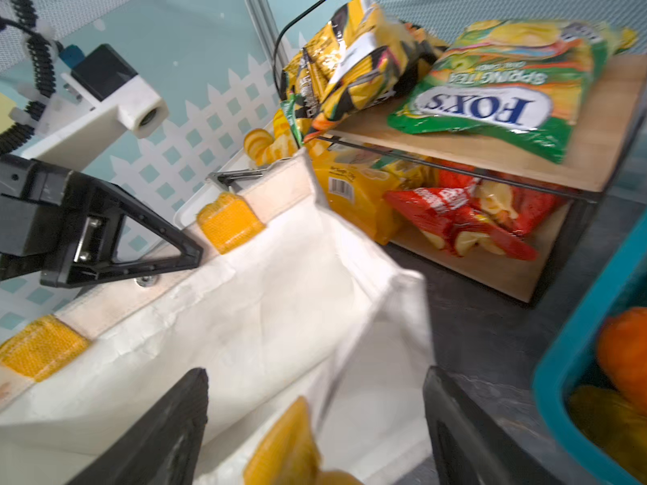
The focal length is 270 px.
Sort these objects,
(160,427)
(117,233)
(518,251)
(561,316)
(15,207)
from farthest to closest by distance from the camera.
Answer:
(561,316), (518,251), (117,233), (15,207), (160,427)

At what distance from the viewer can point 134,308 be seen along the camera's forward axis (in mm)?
197

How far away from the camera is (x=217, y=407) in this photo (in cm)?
24.8

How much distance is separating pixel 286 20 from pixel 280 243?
1.875 ft

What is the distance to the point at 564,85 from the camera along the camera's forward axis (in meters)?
0.192

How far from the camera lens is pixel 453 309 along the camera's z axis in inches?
12.75

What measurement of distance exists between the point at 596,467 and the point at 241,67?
75.1 centimetres

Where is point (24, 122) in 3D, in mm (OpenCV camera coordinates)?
(-183, -69, 157)

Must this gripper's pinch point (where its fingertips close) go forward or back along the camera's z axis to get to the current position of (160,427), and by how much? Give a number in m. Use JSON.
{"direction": "back", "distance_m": 0.027}

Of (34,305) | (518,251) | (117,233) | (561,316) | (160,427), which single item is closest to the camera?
(160,427)

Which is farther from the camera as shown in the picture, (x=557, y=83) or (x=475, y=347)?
(x=475, y=347)

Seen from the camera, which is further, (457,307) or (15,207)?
(457,307)

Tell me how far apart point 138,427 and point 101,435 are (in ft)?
0.750

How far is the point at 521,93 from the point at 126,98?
0.279 meters

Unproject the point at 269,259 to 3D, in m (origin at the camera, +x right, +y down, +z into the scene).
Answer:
(-0.042, 0.012, 0.210)

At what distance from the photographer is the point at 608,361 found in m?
0.190

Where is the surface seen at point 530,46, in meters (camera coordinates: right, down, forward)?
(0.163, -0.145, 0.213)

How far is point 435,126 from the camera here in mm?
219

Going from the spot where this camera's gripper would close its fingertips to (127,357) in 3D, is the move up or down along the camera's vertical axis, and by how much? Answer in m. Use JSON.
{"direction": "down", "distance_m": 0.034}

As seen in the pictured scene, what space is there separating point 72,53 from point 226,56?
19.26 inches

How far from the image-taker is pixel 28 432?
0.197 meters

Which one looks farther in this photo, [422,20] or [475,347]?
[422,20]

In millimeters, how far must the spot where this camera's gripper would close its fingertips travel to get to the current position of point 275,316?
142

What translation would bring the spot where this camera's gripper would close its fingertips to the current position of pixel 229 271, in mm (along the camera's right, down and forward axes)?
(-67, -27, 109)

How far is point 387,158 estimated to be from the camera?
35.6 centimetres

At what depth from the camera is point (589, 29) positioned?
0.683ft

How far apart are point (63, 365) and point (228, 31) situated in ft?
2.047
